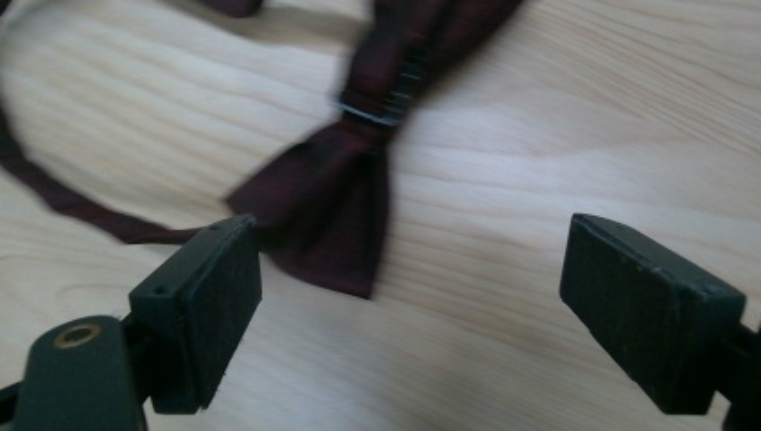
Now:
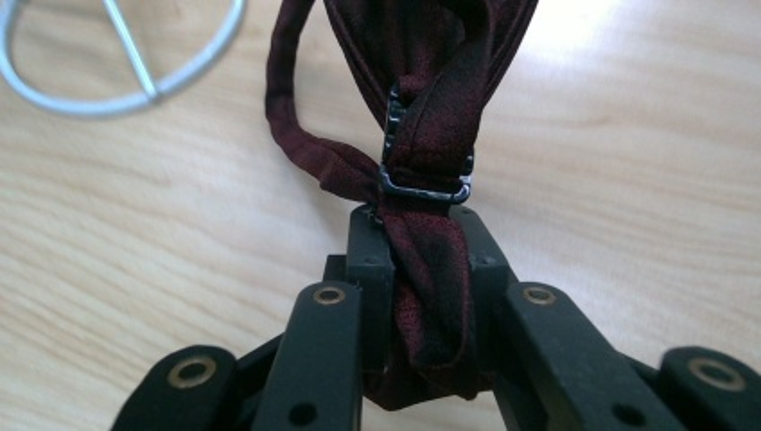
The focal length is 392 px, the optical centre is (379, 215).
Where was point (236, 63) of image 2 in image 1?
out of view
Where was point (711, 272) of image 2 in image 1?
[703, 27]
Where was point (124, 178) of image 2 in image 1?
out of view
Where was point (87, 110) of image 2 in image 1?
out of view
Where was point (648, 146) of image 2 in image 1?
out of view
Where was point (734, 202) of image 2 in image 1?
out of view
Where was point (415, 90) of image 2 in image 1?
moved
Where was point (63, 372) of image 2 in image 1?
out of view
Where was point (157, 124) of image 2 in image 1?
out of view
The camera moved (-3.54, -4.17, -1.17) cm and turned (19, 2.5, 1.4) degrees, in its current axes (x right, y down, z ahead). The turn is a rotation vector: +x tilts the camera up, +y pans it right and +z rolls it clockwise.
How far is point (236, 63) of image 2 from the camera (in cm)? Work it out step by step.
Same point in image 1: out of view, so can't triangulate
Depth ≈ 20.4 cm
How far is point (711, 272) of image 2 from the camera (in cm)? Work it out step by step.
Same point in image 1: (703, 27)
Lens distortion: small
Corrected for the turn = (703, 27) rotated by (-19, -2.5, -1.4) degrees = (645, 166)
Shift in y = 166 − 272 = -106 px
Pixels from centre = 166 − 215 = -49 px
Depth = (focal length × move down − pixels from centre × move ahead) ÷ shift = (392 × (-4.17) − (-49) × (-1.17)) ÷ (-106) = (-1634.64 − 57.33) ÷ (-106) = -1691.97 ÷ (-106) = 16.0 cm
